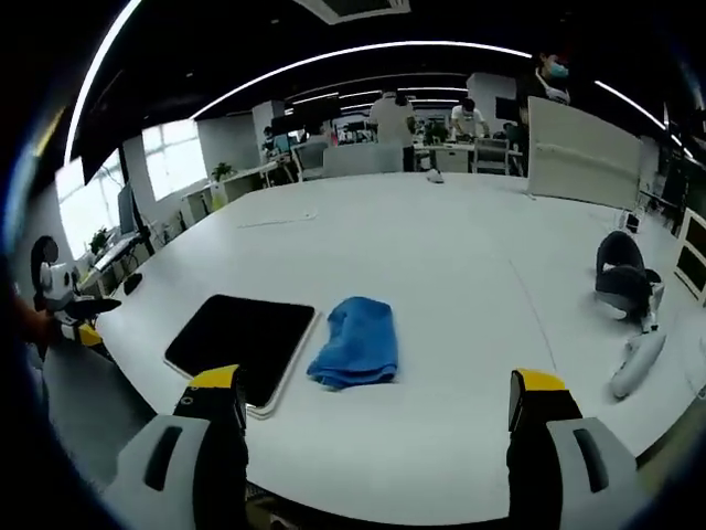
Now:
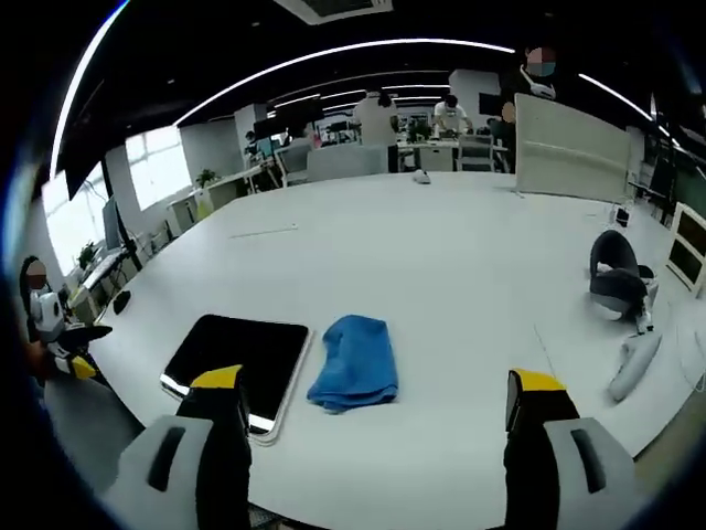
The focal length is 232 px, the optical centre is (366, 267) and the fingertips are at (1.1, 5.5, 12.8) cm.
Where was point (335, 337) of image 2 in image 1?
[340, 317]
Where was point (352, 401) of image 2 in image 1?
[351, 378]
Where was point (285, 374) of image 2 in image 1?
[287, 351]
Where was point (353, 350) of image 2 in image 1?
[356, 329]
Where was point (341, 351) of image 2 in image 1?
[344, 330]
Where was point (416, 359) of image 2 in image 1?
[418, 342]
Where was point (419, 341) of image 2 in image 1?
[422, 326]
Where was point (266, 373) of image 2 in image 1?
[268, 351]
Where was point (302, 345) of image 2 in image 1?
[307, 324]
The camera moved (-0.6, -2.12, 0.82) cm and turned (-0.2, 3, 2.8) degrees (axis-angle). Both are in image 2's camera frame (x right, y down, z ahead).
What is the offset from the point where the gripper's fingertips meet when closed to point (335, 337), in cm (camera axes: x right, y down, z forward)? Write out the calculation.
In image 1: (340, 317)
Lens distortion: too large to triangulate
Depth ≈ 24.6 cm
Right of the camera ≈ -3.3 cm
Down from the camera ≈ 7.7 cm
From the fingertips = (right, down, depth) − fingertips = (-3.3, 7.7, 24.6) − (1.1, 5.5, 12.8) = (-4.4, 2.2, 11.8) cm
Between the fingers? no
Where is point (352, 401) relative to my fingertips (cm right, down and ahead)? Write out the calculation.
In image 1: (351, 378)
Lens distortion: too large to triangulate
Depth ≈ 19.6 cm
Right of the camera ≈ -1.3 cm
Down from the camera ≈ 12.8 cm
From the fingertips = (right, down, depth) − fingertips = (-1.3, 12.8, 19.6) − (1.1, 5.5, 12.8) = (-2.4, 7.3, 6.8) cm
Between the fingers? no
